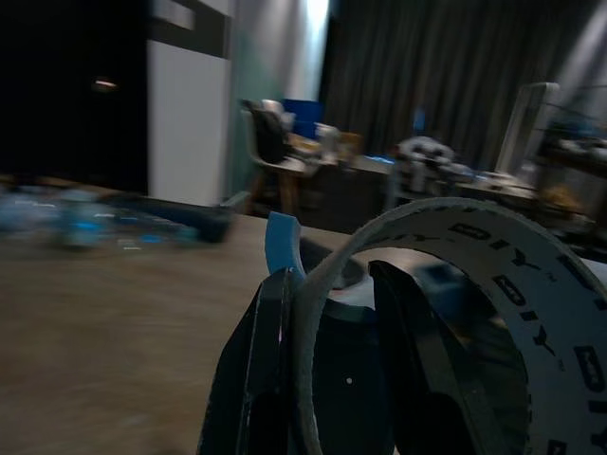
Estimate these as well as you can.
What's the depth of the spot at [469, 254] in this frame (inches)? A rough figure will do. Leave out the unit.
4

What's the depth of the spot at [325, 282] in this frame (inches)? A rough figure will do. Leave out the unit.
3

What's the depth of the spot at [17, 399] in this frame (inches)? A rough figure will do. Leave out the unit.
10

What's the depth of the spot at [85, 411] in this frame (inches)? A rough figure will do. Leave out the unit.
10

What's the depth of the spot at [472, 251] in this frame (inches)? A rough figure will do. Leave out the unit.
4

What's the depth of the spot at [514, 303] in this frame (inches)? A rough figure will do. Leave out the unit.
4

